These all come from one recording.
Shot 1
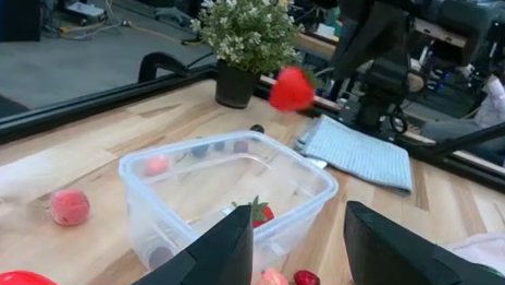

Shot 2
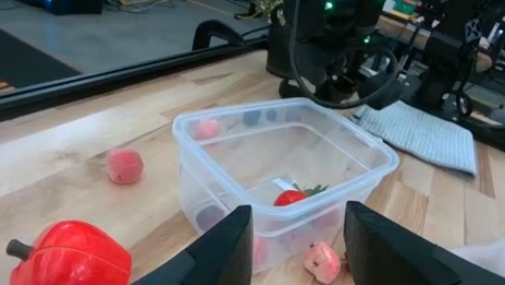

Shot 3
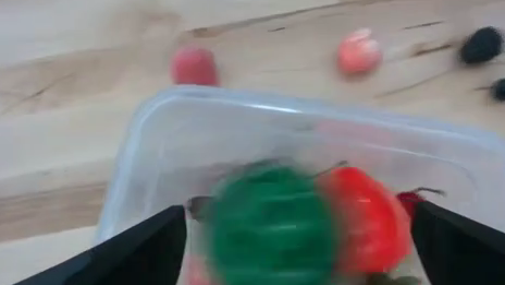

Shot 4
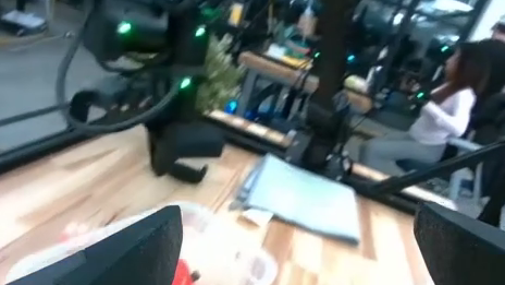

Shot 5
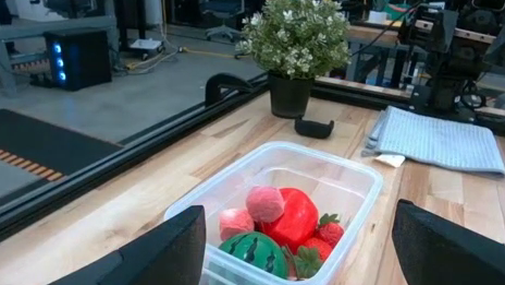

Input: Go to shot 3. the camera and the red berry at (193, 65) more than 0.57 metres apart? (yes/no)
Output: no
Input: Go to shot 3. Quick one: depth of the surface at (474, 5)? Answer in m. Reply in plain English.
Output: That's 0.253 metres.
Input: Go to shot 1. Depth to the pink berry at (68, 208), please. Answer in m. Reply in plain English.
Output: It's roughly 0.300 metres from the lens.
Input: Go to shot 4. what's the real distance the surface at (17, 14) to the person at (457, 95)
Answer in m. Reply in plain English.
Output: About 4.329 metres, straight-line.
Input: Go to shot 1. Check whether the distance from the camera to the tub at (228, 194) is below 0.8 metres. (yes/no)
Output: yes
